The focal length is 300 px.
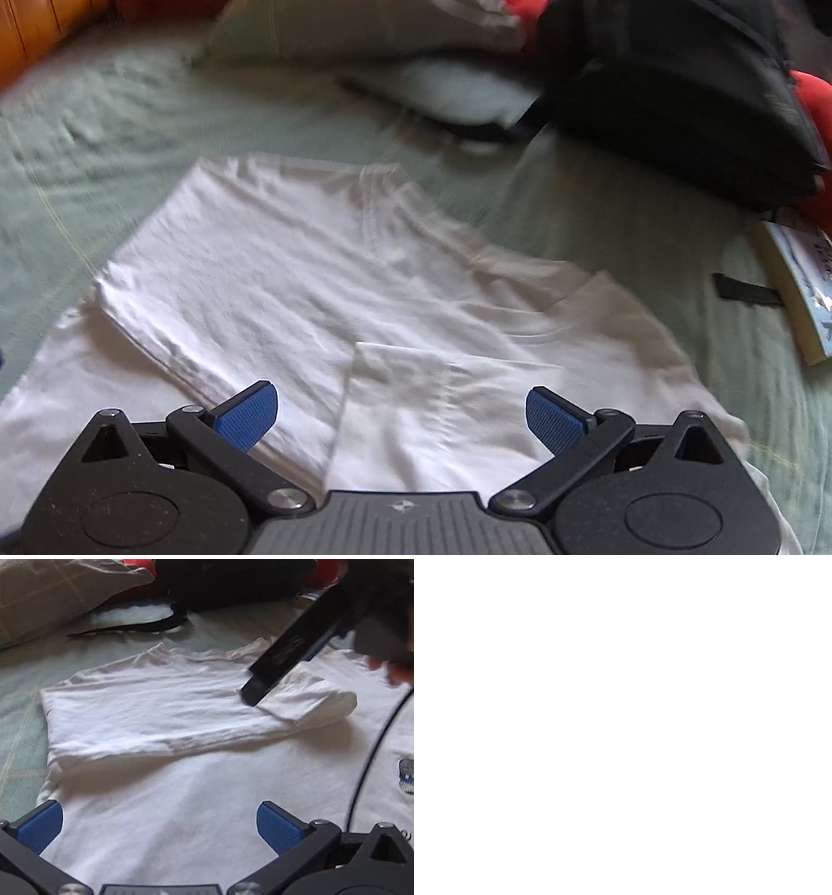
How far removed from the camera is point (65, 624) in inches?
19.55

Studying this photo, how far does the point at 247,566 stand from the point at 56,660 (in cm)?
37.2

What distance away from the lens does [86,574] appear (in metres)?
0.472

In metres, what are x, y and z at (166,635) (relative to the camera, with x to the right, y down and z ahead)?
(-0.061, -0.146, 0.461)

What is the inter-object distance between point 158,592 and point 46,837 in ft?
1.961

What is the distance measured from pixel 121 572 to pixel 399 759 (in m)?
0.535

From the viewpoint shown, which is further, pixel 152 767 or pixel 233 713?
pixel 233 713

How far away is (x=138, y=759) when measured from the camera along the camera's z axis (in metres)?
0.236

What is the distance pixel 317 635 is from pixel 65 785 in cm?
20.7

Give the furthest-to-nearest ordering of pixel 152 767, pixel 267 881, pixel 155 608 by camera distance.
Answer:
pixel 155 608 → pixel 152 767 → pixel 267 881

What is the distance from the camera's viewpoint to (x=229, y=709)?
0.298 meters

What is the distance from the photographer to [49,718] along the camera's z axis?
277 mm

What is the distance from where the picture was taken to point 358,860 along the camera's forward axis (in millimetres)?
67

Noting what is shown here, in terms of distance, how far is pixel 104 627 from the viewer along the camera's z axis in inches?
18.18

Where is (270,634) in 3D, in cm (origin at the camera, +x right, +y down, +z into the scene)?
(10.9, -15.3, 47.6)

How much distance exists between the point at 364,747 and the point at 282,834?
19.1 cm

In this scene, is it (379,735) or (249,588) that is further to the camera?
(249,588)

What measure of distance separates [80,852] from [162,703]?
0.176 metres

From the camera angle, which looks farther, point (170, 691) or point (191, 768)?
point (170, 691)

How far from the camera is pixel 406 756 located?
0.256m

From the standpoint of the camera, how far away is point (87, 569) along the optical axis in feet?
1.555

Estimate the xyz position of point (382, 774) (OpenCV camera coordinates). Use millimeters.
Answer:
(163, 42, 239)

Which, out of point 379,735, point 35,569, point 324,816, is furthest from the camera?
point 35,569
